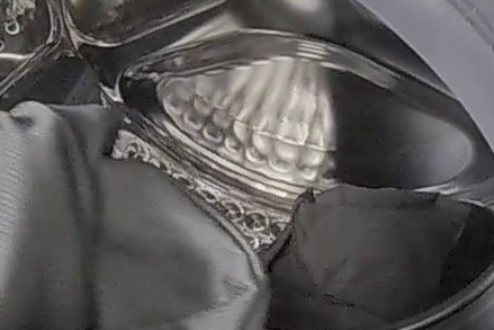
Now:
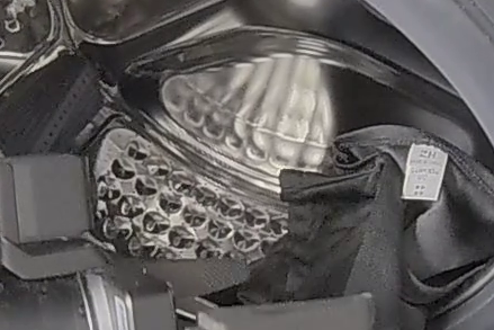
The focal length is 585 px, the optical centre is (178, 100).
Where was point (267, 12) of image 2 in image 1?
[267, 16]
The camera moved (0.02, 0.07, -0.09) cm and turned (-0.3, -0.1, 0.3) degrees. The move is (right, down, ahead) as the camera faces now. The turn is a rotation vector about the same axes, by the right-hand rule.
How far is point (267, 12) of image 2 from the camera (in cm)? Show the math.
In image 1: (267, 16)
Lens distortion: small
Corrected for the turn = (267, 16) rotated by (0.3, 0.1, -0.3) degrees = (268, 12)
Parallax in x = 268 - 267 = 1 px, too small to triangulate
Depth by eye ≈ 46.7 cm
